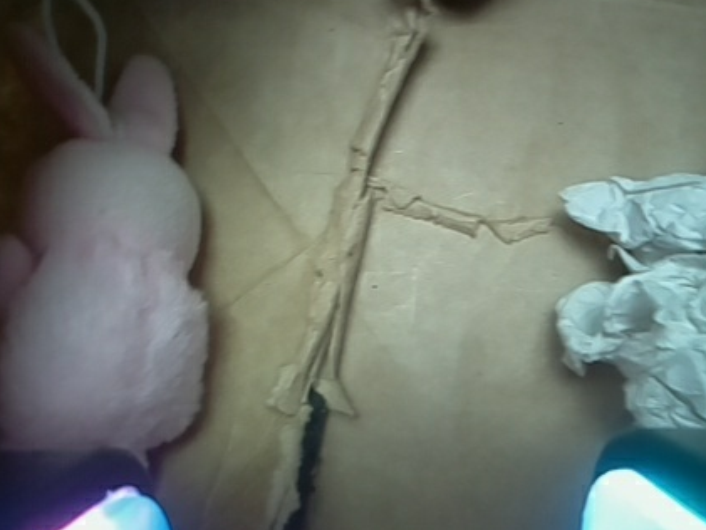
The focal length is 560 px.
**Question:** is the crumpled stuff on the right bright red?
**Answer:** no, the crumpled stuff on the right is white.

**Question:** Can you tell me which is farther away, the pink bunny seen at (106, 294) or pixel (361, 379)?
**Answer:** pixel (361, 379)

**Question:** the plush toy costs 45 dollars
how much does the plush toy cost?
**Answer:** 45 dollars

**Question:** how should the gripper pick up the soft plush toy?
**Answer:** close gently around its body, since it's soft and will squish.

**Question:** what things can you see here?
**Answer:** a pink plush bunny, twisted brown paper, crumpled white paper

